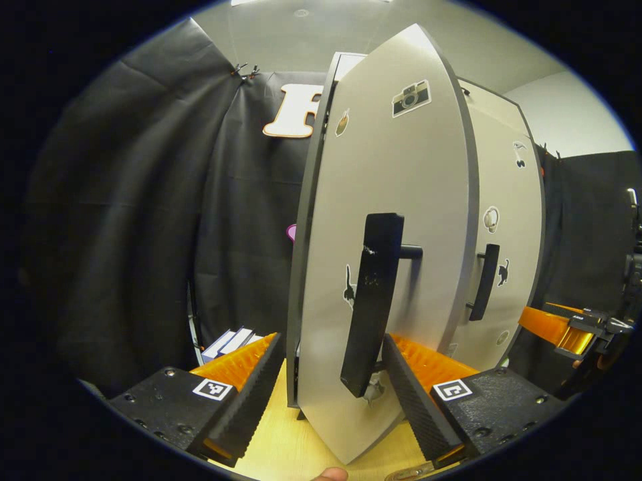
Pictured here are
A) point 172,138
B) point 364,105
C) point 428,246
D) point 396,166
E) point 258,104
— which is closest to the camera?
point 428,246

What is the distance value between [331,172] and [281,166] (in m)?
0.438

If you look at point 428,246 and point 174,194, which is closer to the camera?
point 428,246

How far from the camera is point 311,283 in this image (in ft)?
0.978

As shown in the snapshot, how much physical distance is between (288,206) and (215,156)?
12.62 inches

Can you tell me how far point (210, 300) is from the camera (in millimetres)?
642

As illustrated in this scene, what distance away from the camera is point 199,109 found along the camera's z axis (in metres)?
0.459

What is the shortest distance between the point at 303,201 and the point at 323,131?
0.137 meters

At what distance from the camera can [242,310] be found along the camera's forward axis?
698 mm

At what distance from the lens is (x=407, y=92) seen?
0.459 feet

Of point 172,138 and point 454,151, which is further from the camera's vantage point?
point 172,138

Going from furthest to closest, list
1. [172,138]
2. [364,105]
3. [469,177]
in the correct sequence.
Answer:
[172,138] → [364,105] → [469,177]

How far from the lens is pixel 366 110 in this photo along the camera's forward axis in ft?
0.671

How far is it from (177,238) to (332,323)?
0.518m

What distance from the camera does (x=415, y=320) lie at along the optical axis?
0.123 metres

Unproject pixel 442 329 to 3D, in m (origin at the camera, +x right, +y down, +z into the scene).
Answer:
(0.071, 0.060, 0.102)

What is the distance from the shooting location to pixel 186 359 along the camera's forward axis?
0.535 meters

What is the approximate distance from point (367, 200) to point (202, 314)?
2.399ft

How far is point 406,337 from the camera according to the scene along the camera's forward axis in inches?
4.99

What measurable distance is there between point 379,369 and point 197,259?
65.7cm

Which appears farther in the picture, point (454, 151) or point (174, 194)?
point (174, 194)

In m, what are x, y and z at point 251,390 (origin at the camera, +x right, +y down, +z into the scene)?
(-0.033, 0.078, 0.071)

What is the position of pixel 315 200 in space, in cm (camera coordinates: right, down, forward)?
(-0.8, -6.7, 30.7)
